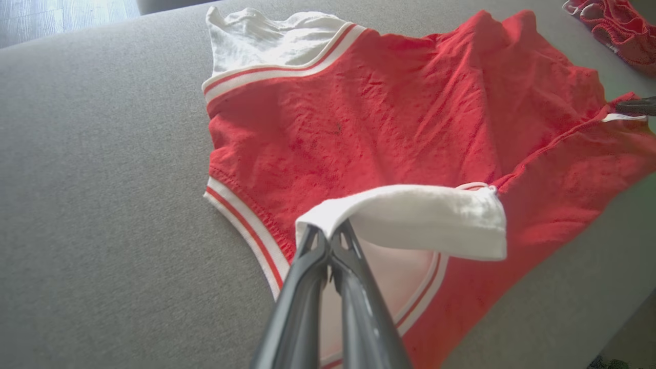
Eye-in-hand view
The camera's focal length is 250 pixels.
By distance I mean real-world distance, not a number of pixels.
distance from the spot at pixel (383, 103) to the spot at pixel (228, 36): 160 mm.
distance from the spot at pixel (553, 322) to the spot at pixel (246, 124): 268 mm.
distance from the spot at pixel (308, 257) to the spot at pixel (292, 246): 78 mm.
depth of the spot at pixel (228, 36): 233 mm.
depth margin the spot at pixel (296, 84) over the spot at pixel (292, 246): 37 mm.
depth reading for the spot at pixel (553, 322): 174 mm.
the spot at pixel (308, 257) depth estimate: 79 mm.
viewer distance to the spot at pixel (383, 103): 207 mm.
